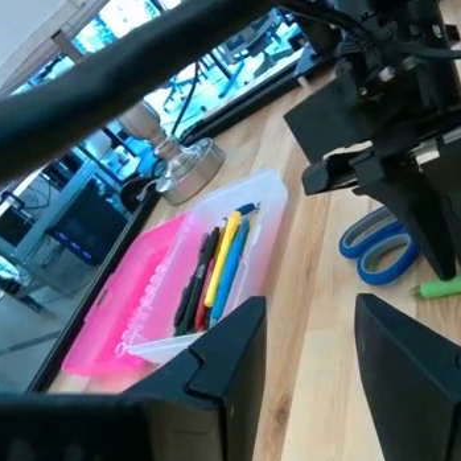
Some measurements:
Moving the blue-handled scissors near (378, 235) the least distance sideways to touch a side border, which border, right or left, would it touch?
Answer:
right
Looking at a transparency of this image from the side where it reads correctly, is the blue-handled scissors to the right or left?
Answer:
right
